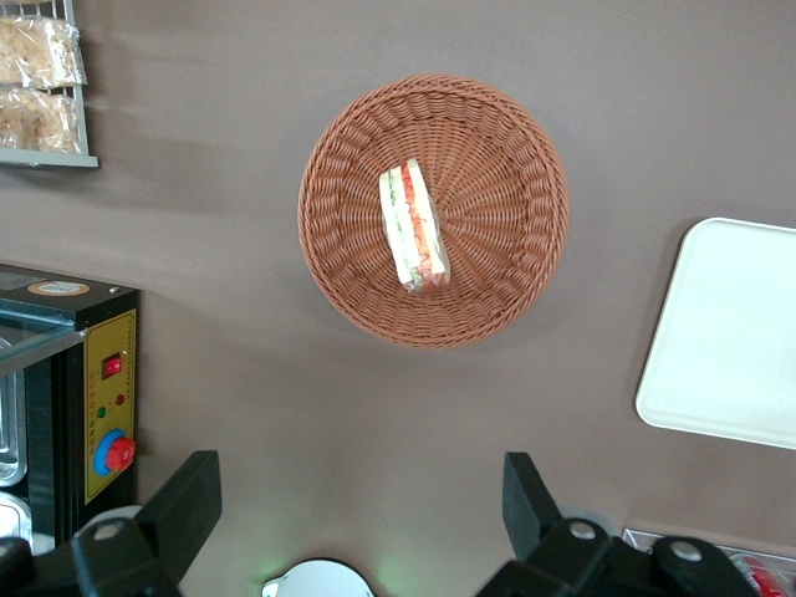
If the red button near [113, 366] were picked up and set down at the sandwich near [413, 226], it would have traveled across the image to the right.
direction to move the red button near [113, 366] to reach the cream tray near [734, 337], left or right: right
Measured against the cream tray near [734, 337], the round reddish-brown basket near [337, 187] falls to the left in the image.
